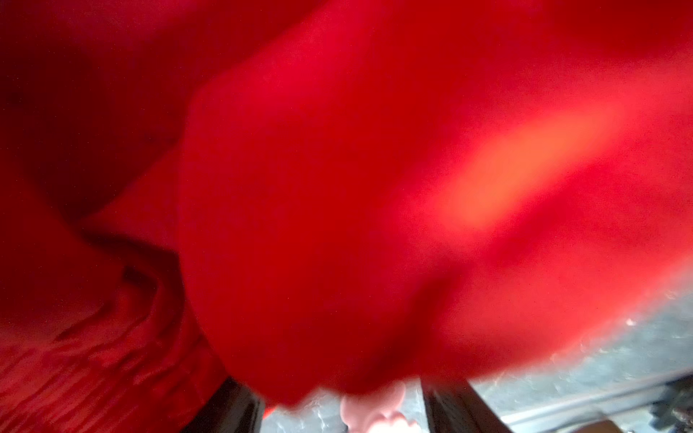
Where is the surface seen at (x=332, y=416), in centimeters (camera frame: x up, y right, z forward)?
(-13.2, -0.8, 17.0)

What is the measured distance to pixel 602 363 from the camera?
210 mm

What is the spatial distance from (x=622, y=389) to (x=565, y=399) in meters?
0.07

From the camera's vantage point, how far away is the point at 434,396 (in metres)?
0.08

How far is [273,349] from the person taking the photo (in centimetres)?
9.2

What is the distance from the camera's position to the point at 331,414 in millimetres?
169

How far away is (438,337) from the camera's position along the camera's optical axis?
9.9 cm

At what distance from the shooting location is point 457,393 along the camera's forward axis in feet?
0.22

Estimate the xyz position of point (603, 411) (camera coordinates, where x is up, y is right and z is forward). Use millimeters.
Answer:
(-184, 259, 242)

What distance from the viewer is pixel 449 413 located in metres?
0.07

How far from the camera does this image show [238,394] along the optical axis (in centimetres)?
6.9

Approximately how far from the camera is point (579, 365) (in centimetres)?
20.5

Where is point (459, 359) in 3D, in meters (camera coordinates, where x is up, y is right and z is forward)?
(-0.055, 0.047, 0.098)
